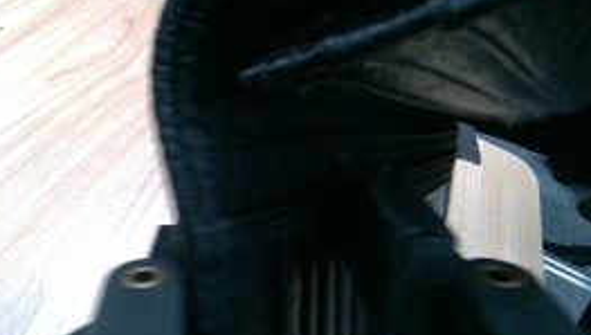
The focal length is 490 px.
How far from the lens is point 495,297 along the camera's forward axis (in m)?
0.069

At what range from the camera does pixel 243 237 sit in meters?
0.080

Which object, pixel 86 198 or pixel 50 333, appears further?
pixel 86 198

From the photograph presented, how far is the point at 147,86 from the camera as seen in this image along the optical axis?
0.337 m

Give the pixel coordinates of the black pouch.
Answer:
[351, 127]

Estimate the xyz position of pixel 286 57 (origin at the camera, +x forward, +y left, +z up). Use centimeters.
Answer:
(7.8, 0.2, 1.7)

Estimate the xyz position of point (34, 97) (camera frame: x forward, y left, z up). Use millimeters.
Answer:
(296, 167, 45)

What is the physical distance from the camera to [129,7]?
39.0 cm

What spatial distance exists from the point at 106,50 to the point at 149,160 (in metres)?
0.108

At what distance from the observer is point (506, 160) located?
42.5 centimetres

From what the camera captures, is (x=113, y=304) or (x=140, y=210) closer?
(x=113, y=304)

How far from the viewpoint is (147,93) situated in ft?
1.091

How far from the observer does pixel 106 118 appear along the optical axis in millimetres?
306

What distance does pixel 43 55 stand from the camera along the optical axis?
0.323 meters

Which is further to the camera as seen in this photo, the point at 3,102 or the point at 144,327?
the point at 3,102

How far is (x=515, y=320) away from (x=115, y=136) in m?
0.276

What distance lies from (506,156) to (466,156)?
4.6 centimetres

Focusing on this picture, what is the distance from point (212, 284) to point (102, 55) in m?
0.314
